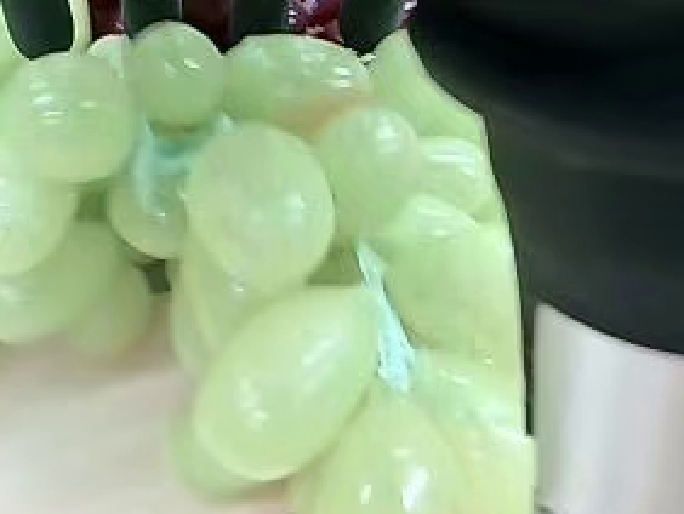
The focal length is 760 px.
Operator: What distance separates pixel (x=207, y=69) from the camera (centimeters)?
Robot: I'd estimate 14 centimeters.
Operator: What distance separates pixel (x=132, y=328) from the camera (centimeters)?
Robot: I'd estimate 17 centimeters.
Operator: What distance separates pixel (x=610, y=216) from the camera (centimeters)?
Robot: I'd estimate 6 centimeters.
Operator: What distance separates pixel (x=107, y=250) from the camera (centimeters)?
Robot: I'd estimate 15 centimeters.
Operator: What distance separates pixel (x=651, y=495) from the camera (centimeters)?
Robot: I'd estimate 7 centimeters.
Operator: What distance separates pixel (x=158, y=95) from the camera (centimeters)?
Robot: I'd estimate 14 centimeters.
